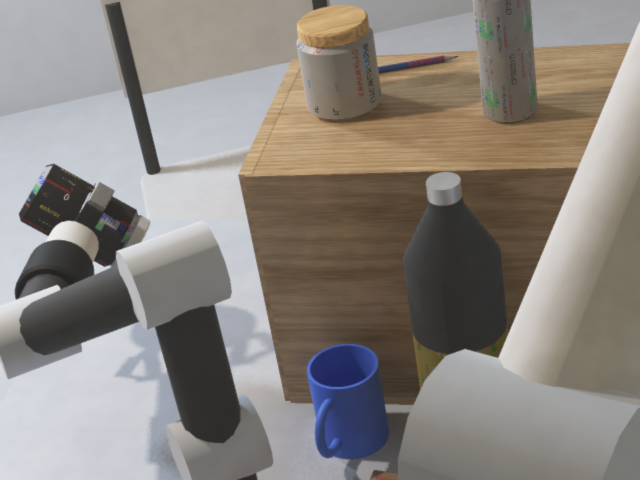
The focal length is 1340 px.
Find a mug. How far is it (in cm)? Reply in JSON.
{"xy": [348, 408], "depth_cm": 130.8}
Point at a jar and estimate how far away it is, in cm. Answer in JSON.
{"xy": [67, 203], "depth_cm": 143.8}
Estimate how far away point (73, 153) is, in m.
3.789
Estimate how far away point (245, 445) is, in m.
1.124
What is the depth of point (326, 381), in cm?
136.6
